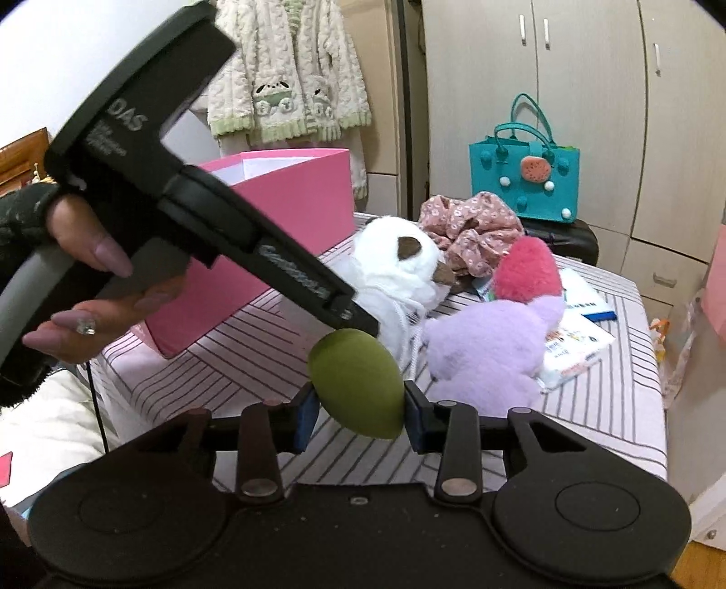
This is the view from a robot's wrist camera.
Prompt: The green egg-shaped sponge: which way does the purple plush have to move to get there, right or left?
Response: left

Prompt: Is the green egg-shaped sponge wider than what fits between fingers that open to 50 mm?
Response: no

